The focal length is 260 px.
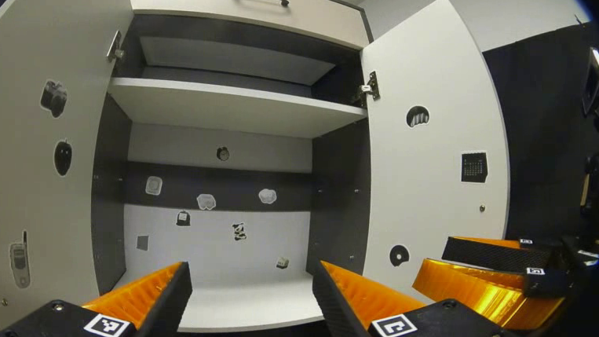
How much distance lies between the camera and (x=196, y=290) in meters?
0.517

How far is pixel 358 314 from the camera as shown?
92 mm

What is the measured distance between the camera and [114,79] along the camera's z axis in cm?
27.1

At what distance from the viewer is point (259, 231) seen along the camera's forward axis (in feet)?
2.156

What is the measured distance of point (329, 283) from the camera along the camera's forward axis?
0.126 meters

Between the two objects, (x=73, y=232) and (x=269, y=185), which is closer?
(x=73, y=232)

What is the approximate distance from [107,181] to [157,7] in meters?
0.367

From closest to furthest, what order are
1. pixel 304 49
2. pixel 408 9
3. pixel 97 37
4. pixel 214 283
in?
pixel 97 37, pixel 304 49, pixel 214 283, pixel 408 9

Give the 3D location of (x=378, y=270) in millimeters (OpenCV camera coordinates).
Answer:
(148, 205, 401)

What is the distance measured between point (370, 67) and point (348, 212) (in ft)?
1.111

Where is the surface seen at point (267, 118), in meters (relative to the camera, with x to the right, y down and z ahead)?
(-0.065, -0.117, 0.503)

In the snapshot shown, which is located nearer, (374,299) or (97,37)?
(374,299)

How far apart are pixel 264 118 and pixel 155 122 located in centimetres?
27.6

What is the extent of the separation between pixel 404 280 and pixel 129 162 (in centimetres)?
66.1

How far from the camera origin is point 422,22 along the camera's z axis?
0.296 meters

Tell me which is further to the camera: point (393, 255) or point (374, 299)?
point (393, 255)

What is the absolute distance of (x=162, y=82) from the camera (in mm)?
303

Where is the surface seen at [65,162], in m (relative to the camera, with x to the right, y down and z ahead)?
(-0.238, -0.002, 0.176)

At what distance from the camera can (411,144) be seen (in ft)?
1.172

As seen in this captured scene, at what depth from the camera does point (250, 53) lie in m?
0.493

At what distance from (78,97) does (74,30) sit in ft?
0.297

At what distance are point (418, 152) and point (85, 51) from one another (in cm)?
46.0

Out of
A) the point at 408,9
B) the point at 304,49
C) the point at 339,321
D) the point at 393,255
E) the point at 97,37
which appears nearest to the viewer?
the point at 339,321
